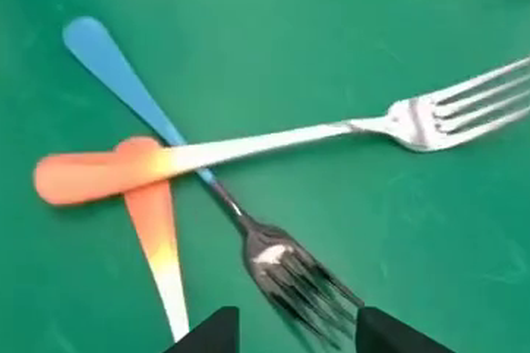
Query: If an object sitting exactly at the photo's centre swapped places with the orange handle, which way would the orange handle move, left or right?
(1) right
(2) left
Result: 1
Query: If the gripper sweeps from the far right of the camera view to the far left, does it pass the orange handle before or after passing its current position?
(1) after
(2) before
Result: 1
